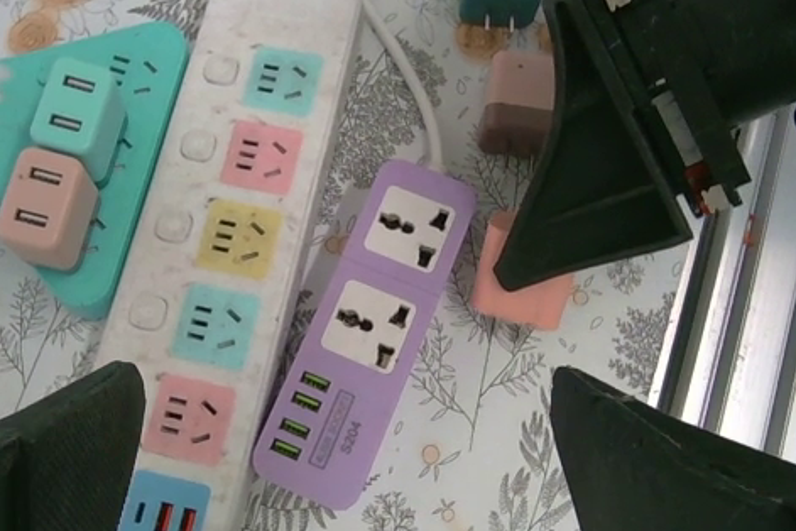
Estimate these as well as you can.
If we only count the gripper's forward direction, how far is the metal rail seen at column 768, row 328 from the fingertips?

11.6 cm.

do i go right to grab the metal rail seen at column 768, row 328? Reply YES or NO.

YES.

